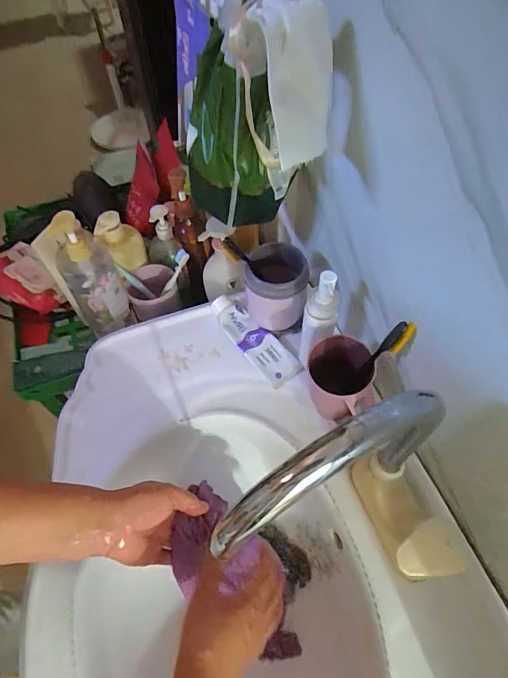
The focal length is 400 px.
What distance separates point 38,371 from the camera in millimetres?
672

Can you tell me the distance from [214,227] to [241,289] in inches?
5.06

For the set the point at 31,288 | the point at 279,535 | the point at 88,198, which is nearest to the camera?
the point at 279,535

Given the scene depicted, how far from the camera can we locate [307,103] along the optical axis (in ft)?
1.106

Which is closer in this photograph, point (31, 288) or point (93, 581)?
point (93, 581)

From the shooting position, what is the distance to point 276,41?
306mm

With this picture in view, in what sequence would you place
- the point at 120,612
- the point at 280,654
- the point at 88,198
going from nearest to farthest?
the point at 120,612, the point at 280,654, the point at 88,198

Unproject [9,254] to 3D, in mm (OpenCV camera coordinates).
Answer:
(-498, -172, 812)

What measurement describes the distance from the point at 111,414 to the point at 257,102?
0.423 m

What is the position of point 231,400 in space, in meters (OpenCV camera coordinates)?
(-0.032, 0.087, 0.567)

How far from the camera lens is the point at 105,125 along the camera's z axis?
7.468ft

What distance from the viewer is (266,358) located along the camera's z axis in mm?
592

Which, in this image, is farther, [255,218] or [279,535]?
[279,535]

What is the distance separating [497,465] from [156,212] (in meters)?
0.599

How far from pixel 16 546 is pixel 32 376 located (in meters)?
0.398

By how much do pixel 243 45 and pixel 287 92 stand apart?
2.92 inches

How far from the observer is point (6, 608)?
61.6 cm

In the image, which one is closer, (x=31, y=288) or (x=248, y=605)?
(x=248, y=605)

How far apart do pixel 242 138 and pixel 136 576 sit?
1.642 ft

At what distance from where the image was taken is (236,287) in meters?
0.678

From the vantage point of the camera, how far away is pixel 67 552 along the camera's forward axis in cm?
35.8

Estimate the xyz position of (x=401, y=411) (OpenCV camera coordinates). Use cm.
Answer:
(8.9, 4.4, 24.0)

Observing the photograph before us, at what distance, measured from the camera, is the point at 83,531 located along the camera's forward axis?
361 millimetres
